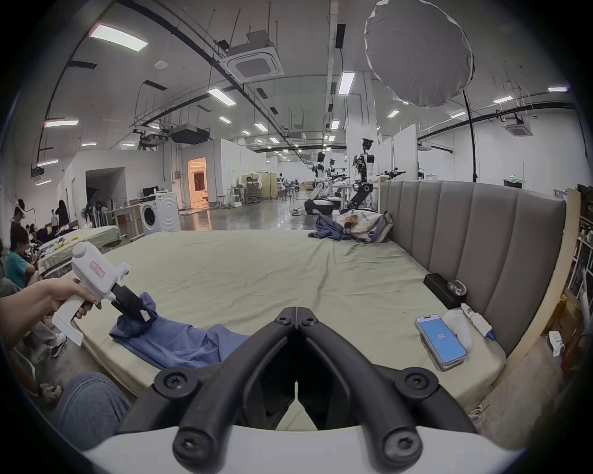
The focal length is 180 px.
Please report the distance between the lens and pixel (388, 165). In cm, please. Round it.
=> roughly 311 cm
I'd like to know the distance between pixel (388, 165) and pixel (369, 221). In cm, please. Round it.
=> roughly 293 cm
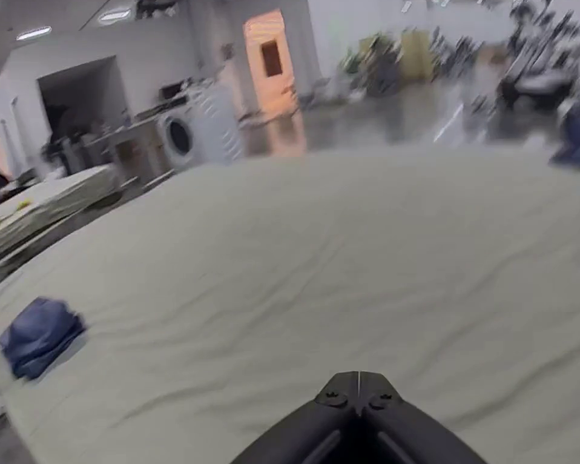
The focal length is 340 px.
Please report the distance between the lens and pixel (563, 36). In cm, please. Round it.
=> roughly 253 cm
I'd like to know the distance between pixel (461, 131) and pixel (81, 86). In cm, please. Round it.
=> roughly 750 cm
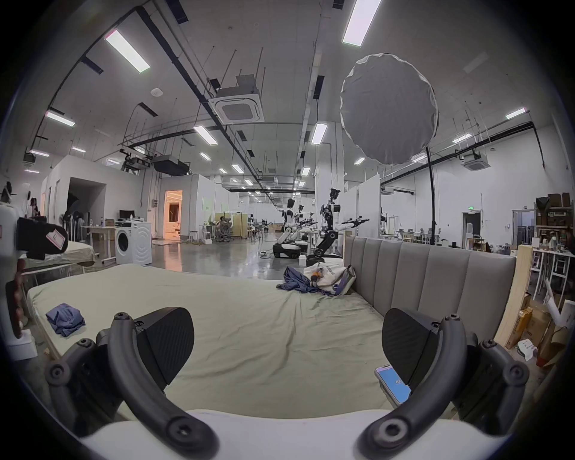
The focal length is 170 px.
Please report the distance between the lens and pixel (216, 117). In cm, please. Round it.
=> roughly 364 cm
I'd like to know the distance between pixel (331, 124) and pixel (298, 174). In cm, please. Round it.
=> roughly 287 cm
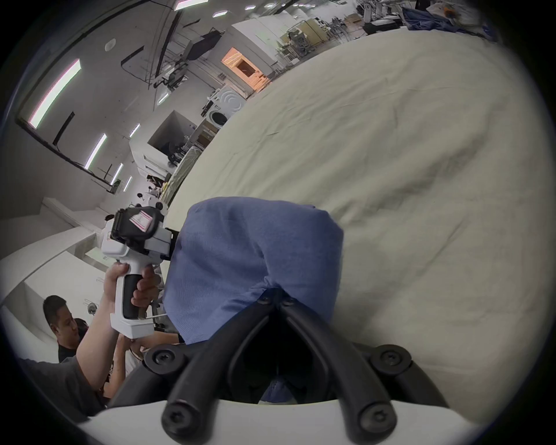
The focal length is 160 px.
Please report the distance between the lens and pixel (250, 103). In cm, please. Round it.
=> roughly 82 cm
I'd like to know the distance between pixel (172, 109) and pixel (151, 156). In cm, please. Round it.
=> roughly 224 cm
